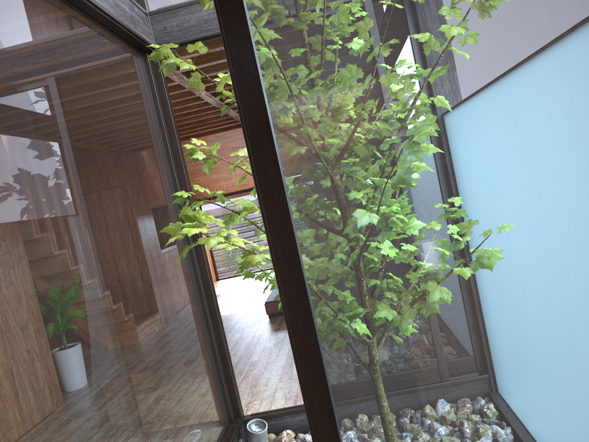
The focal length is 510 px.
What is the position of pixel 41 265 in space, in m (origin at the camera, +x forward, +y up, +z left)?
(1.57, -0.13, 0.80)

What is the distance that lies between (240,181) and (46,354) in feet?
3.85

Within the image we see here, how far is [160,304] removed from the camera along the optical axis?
2417mm

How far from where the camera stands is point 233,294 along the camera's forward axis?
25.1 feet

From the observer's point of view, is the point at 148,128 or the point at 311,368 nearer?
the point at 311,368

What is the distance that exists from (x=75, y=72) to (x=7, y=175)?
29.2 inches

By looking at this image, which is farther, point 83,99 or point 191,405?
point 191,405

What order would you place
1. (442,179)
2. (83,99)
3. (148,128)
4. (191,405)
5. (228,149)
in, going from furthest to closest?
(228,149) → (148,128) → (191,405) → (83,99) → (442,179)

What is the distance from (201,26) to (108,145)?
1111 mm

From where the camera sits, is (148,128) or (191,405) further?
(148,128)

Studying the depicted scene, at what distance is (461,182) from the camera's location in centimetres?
91

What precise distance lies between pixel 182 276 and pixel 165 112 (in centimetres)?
97

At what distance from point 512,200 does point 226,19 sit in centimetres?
60

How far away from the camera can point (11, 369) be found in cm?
135

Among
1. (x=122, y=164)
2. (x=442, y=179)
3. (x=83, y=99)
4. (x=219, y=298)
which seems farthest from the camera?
(x=219, y=298)

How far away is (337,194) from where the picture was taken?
927mm

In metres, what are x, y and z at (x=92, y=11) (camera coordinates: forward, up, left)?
(2.26, 0.94, 0.94)

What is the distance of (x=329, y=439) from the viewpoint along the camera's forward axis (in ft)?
3.10

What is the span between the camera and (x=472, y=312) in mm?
927

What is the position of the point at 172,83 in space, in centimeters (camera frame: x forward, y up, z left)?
(387, 106, 99)

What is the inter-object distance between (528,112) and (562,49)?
12 centimetres

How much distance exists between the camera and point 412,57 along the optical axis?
900 mm

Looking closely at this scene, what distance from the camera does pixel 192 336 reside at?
2.76 meters
